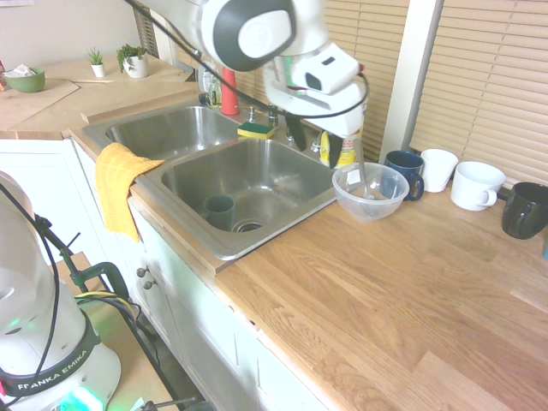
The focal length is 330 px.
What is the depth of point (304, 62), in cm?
46.3
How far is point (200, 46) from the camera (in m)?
0.446
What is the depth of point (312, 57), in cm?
46.0
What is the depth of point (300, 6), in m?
0.412
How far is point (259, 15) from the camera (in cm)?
37.6
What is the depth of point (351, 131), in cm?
49.6
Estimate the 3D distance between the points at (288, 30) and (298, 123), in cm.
22.6
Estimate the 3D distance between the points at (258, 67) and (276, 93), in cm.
17.5
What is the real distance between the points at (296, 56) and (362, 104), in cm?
11.6
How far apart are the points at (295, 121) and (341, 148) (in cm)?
10.0
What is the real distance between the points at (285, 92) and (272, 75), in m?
0.035
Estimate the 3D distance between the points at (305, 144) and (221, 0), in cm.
32.4
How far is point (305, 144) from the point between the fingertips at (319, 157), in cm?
4.2
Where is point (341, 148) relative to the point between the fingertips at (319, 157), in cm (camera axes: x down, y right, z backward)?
-0.6, 2.8, 6.3
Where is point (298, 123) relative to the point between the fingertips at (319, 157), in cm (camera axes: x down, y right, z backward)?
-5.9, -4.3, 2.2
